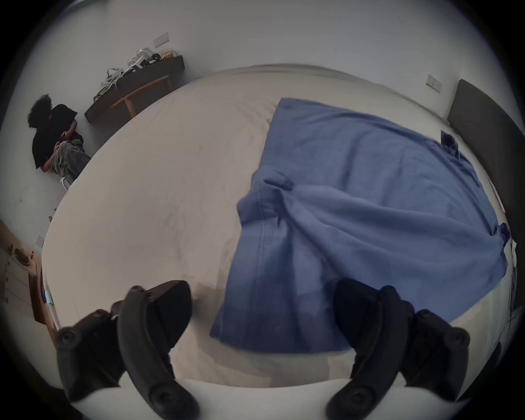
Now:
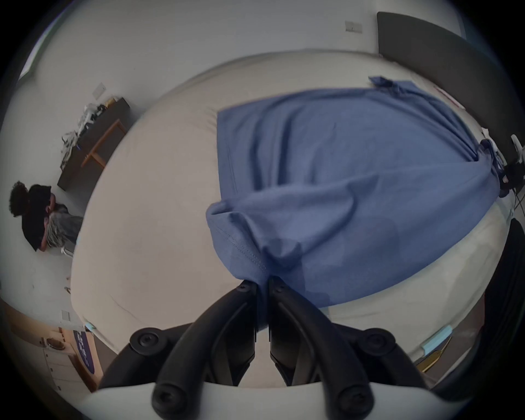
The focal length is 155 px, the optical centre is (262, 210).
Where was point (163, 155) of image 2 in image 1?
[189, 144]
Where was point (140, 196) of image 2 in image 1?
[136, 192]
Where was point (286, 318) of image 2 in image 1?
on the gripper
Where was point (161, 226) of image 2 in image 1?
[145, 271]
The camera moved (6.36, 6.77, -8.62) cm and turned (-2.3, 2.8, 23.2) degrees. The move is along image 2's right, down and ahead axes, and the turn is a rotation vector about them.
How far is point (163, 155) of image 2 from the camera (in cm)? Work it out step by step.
Same point in image 1: (189, 144)
Lens distortion: too large to triangulate
Depth ≈ 29.1 cm
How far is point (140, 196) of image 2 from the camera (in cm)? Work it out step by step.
Same point in image 1: (136, 192)
Lens distortion: too large to triangulate
Depth ≈ 24.5 cm
